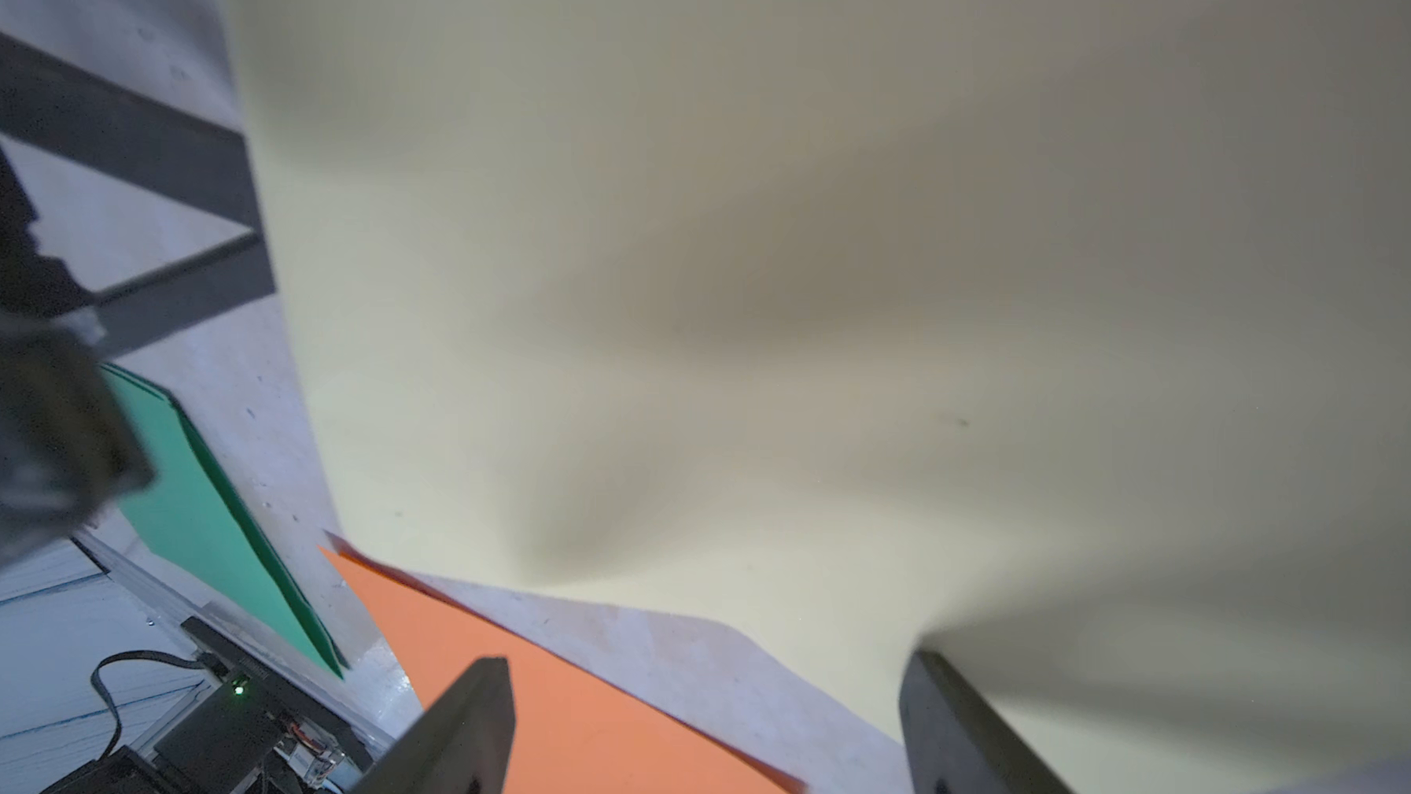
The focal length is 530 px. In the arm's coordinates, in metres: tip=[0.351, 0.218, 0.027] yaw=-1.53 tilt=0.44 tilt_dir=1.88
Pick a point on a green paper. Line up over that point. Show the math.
Green paper: pixel (204, 511)
Where the gripper would land: (748, 590)
Error right in the picture ≈ -0.268 m
Error up in the picture ≈ -0.096 m (measured parallel to the ground, though from here the point appears above the landing spot)
Picture right, in the arm's axes = (cos(yaw), sin(yaw)) = (cos(-1.53), sin(-1.53)) = (0.041, -0.999)
Picture up, in the arm's axes = (-sin(yaw), cos(yaw)) = (0.999, 0.041)
Move = error right × picture right + error up × picture up = -0.268 × (0.041, -0.999) + (-0.096) × (0.999, 0.041) = (-0.107, 0.264) m
Target = tip + move = (0.351, 0.218) + (-0.107, 0.264) = (0.244, 0.482) m
Distance to move = √((-0.107)² + 0.264²) = 0.285 m
Lined up before the move (within 0.02 m)? 0.285 ≥ 0.02, so no
